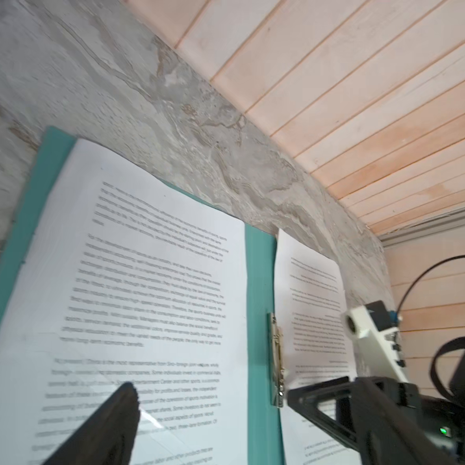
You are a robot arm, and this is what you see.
the teal folder distance (gripper tips)	23.3 centimeters.
the sheet at (127, 304) left or right of hand	Left.
remaining stroke from the fingertips to the sheet at (127, 304)	11.1 centimeters.
